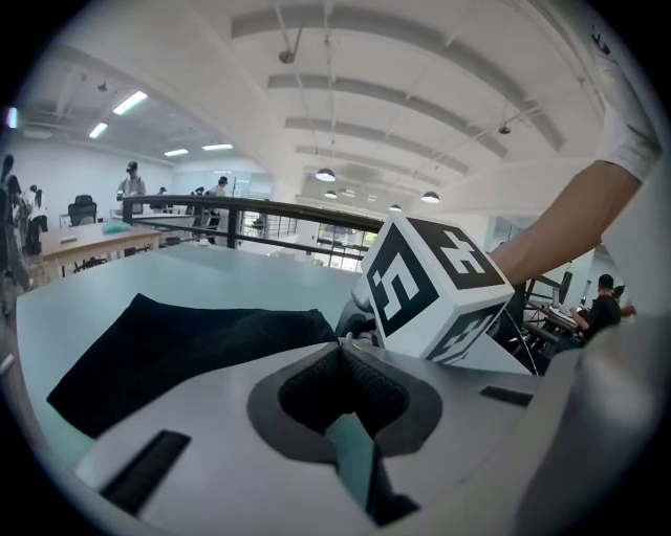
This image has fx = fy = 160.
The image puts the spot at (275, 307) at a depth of 0.33 meters.
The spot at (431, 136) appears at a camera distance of 3.01 meters.
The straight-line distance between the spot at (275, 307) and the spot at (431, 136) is 4.98 meters.
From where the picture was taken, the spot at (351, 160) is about 4.84 meters away.
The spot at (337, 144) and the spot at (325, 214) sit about 4.81 meters from each other.
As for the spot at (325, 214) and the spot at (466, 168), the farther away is the spot at (466, 168).
